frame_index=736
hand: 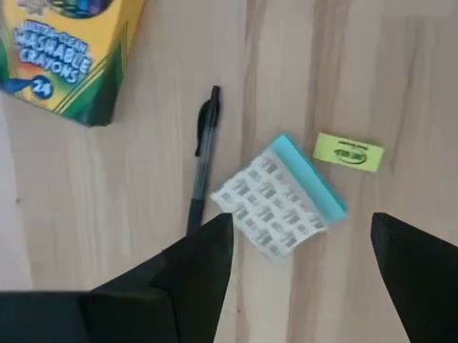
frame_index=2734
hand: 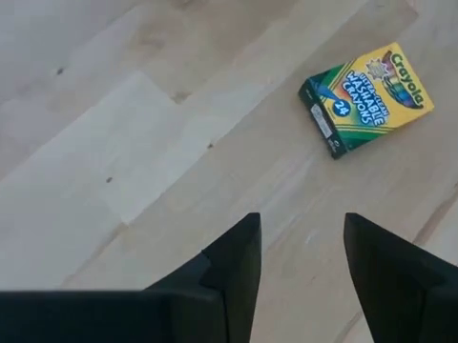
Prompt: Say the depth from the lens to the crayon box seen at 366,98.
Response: 265 mm

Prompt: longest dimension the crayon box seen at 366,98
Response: 102 mm

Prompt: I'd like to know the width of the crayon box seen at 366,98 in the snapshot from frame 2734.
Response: 69 mm

